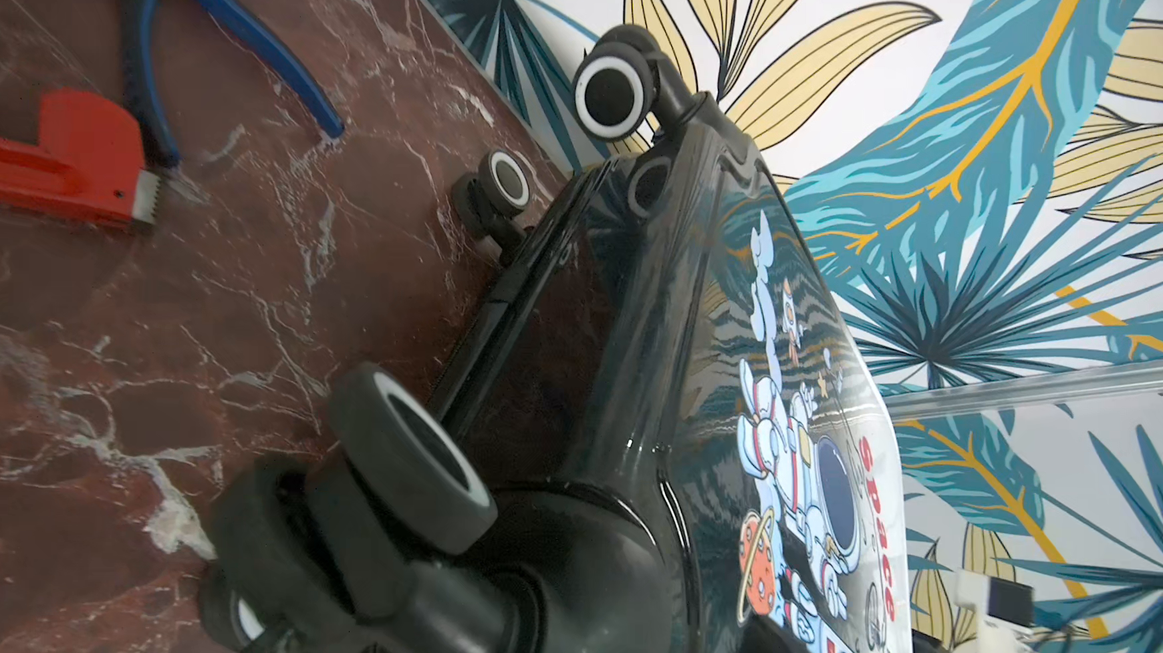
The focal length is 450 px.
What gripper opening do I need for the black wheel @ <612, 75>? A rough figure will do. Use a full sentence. The real-world width of the black wheel @ <612, 75> is close to 53 mm.
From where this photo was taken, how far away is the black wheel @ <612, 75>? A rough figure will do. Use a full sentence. The black wheel @ <612, 75> appears at a camera distance of 287 mm.
